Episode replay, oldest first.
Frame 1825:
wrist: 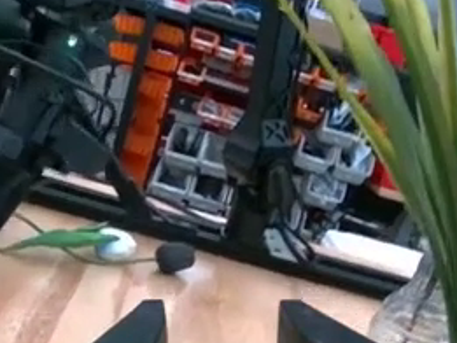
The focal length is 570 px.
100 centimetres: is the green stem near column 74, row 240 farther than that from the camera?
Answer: no
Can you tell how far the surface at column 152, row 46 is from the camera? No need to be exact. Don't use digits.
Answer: two hundred fifty-seven centimetres
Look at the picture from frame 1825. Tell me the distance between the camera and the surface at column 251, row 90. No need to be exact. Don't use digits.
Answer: seventy centimetres
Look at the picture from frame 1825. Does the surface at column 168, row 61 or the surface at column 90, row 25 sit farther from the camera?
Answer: the surface at column 168, row 61
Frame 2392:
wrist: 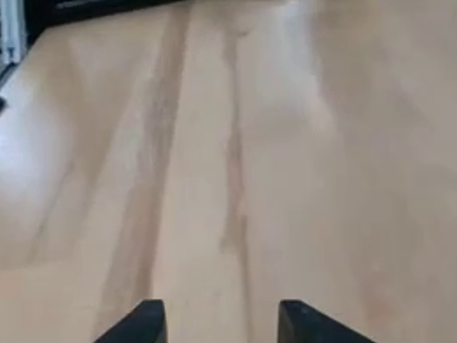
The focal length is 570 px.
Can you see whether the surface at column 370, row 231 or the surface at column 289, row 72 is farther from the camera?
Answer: the surface at column 289, row 72
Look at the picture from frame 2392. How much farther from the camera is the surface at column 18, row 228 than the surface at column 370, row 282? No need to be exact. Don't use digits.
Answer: eight centimetres
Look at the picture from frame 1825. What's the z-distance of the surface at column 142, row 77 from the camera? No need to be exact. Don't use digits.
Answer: two hundred fifty-six centimetres
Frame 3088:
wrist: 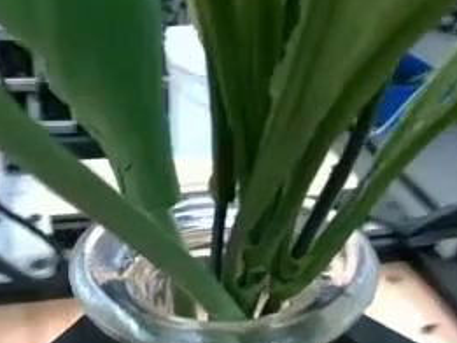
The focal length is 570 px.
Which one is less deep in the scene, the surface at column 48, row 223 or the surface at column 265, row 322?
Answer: the surface at column 265, row 322
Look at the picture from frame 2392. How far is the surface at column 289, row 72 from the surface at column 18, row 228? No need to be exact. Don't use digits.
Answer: twenty-four centimetres
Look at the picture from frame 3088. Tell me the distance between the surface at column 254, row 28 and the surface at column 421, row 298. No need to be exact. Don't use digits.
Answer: forty centimetres
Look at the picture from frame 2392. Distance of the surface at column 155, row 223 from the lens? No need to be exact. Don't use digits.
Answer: thirty-one centimetres
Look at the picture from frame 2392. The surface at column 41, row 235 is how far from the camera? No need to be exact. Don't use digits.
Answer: thirty-two centimetres
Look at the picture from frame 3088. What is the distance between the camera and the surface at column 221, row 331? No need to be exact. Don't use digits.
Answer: eight centimetres
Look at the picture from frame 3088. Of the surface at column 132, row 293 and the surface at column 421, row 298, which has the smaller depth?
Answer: the surface at column 132, row 293
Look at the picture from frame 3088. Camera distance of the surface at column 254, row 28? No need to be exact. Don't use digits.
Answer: seven centimetres
